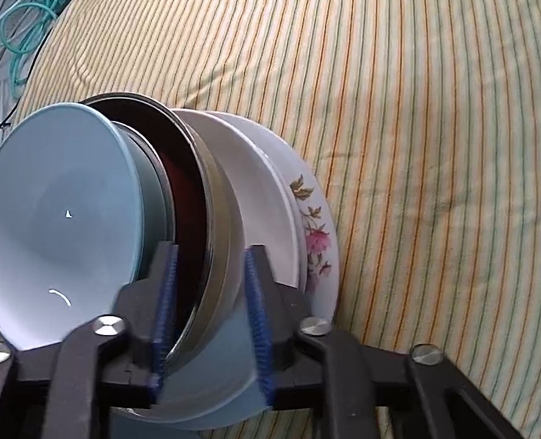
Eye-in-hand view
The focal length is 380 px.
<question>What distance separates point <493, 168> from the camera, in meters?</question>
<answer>0.192 meters.</answer>
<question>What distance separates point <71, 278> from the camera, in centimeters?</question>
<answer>That's 14.5 centimeters.</answer>
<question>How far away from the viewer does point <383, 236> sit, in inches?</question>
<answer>8.2 inches or so.</answer>
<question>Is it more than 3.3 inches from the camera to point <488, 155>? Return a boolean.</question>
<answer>True</answer>
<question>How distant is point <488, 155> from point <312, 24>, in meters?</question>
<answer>They're about 0.156 meters apart.</answer>
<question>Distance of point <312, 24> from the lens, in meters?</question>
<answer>0.249 meters or so.</answer>
